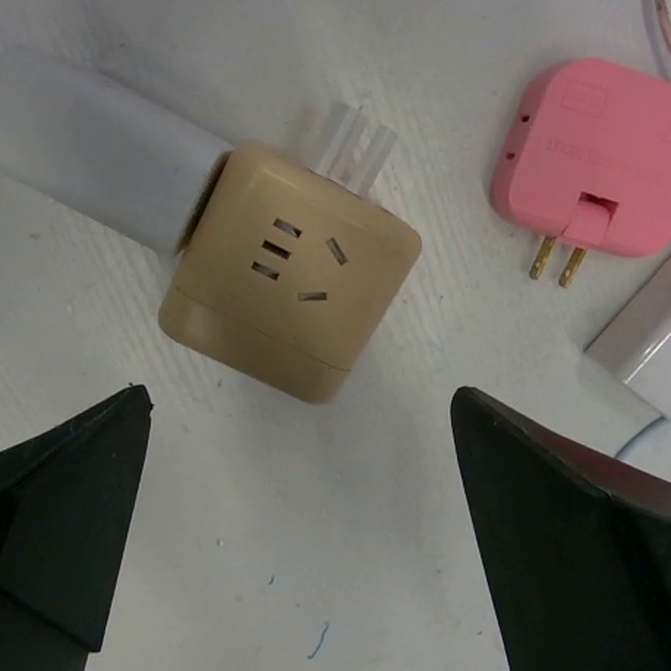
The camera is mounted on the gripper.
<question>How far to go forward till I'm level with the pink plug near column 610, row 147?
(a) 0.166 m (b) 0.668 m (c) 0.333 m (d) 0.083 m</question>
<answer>d</answer>
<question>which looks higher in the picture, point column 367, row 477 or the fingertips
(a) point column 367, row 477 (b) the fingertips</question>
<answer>b</answer>
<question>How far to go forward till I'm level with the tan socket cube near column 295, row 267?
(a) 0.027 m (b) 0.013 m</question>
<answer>a</answer>
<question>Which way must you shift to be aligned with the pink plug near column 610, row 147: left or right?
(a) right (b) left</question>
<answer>a</answer>
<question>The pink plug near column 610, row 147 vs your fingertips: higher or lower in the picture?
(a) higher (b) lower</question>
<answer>a</answer>
